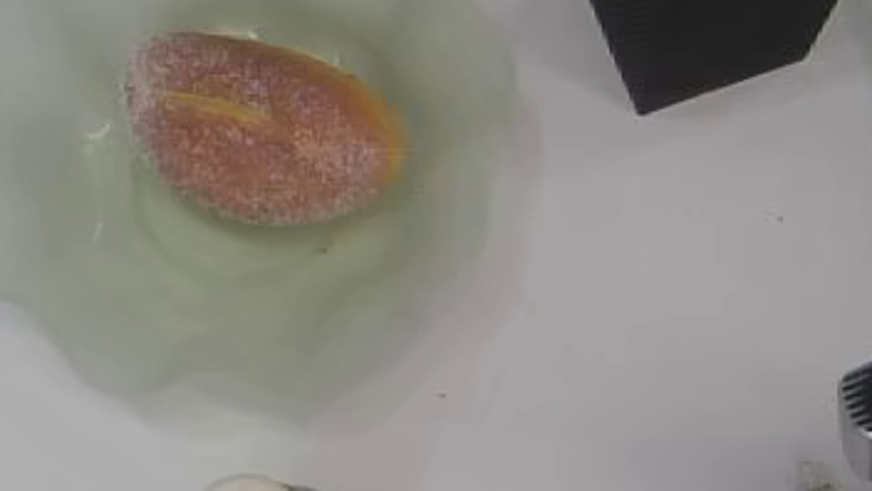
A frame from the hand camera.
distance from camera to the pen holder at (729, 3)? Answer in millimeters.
About 430 mm.
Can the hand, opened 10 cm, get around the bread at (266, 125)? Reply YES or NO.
YES
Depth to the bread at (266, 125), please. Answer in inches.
Roughly 17.6 in from the viewpoint.
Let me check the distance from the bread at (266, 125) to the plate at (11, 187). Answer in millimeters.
Straight line: 107 mm.
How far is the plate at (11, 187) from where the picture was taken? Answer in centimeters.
Around 47.9 cm.
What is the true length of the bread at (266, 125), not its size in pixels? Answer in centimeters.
Estimated 10.7 cm.
